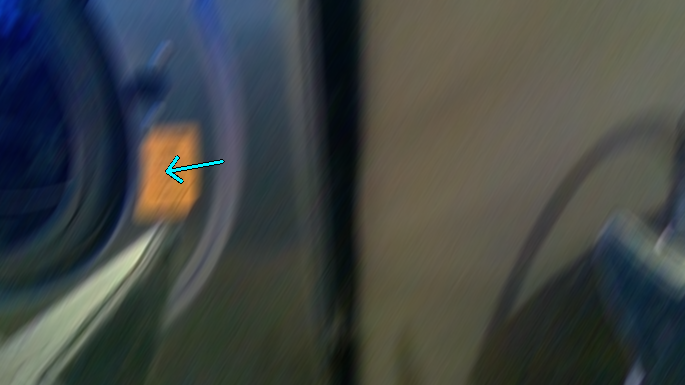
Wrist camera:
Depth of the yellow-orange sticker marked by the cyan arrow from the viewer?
~0.304 metres
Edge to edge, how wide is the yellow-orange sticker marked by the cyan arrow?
~0.034 metres
